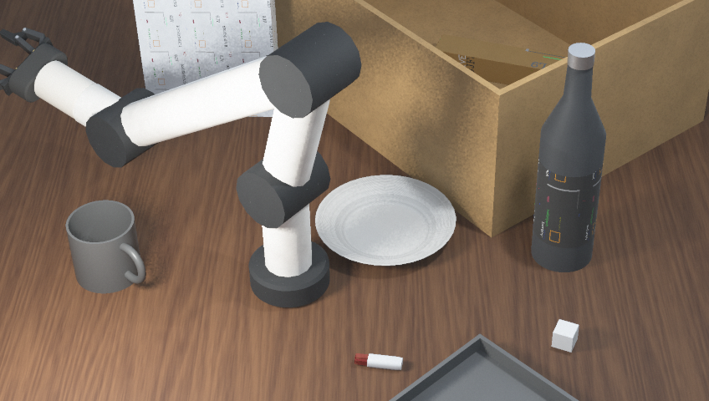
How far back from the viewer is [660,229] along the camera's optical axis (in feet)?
5.74

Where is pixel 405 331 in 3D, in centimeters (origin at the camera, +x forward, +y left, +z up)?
(161.7, -6.1, -15.4)

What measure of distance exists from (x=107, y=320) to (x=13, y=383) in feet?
0.45

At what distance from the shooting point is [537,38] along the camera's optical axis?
82.55 inches

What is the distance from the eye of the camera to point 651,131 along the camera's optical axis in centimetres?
185.7

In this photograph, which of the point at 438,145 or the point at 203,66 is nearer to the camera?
the point at 438,145

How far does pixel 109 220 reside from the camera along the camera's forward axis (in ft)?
5.60

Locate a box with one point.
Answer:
(496, 58)

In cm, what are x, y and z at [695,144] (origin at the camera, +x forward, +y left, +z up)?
(188.6, -46.9, 7.7)

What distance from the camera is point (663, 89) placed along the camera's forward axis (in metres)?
1.82

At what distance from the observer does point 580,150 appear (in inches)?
61.91

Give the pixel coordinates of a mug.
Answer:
(109, 256)

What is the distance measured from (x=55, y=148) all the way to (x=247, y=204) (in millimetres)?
444

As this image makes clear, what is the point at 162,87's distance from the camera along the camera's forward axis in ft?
6.34

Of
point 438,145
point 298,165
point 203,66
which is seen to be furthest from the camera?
point 203,66

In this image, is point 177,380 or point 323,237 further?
point 323,237

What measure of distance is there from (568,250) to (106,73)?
0.78 metres

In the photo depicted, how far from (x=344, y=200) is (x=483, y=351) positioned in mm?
313

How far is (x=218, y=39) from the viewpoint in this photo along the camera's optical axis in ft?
6.16
